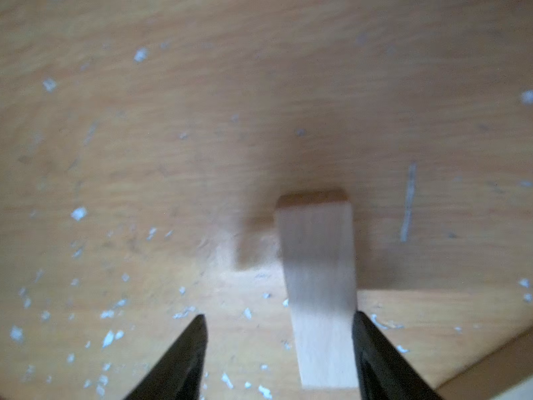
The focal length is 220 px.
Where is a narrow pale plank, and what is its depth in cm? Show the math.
Pixel: (329, 253)
Opposite edges: (288, 293), (356, 288)
Span in the image = √((356 - 288)² + (293 - 288)²) = 68 px
Physical span ≈ 2.8 cm
Depth = focal length × physical span / span in the image = 220 × 2.8 / 68 = 9.1 cm
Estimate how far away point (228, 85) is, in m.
0.088
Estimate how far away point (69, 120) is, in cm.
10.1
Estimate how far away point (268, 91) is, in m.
0.086
